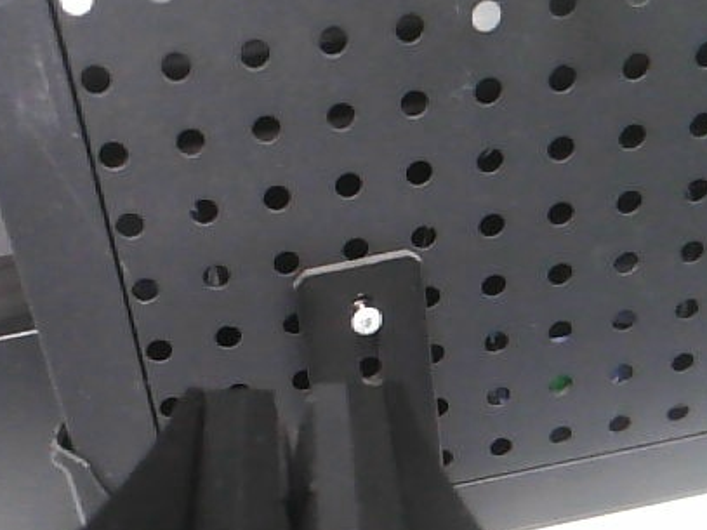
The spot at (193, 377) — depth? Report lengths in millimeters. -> About 198 mm
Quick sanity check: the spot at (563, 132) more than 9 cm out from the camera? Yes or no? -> Yes
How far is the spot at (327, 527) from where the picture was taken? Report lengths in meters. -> About 0.082 m
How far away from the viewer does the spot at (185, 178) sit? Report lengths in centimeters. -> About 17.6 cm
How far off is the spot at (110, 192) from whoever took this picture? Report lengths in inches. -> About 6.8 in
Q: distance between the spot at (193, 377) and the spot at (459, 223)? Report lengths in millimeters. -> About 71 mm
